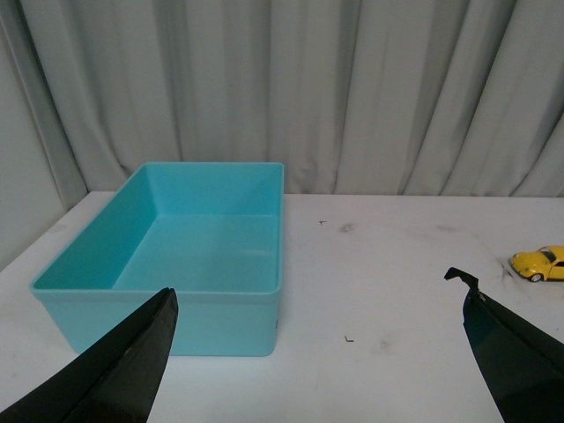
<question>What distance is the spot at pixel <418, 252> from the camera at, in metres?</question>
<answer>The camera is separated from the spot at pixel <418, 252> by 0.55m.</answer>
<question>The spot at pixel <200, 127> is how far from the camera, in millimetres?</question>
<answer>The spot at pixel <200, 127> is at a depth of 603mm.</answer>
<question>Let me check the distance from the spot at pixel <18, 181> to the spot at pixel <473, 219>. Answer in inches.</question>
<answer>Going straight from the spot at pixel <18, 181> to the spot at pixel <473, 219> covers 30in.</answer>
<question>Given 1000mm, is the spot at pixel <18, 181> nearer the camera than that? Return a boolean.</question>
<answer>true</answer>
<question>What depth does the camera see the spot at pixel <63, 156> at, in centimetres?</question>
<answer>The distance from the camera to the spot at pixel <63, 156> is 62cm.</answer>
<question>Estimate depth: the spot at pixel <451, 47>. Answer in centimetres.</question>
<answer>The spot at pixel <451, 47> has a depth from the camera of 54cm.</answer>
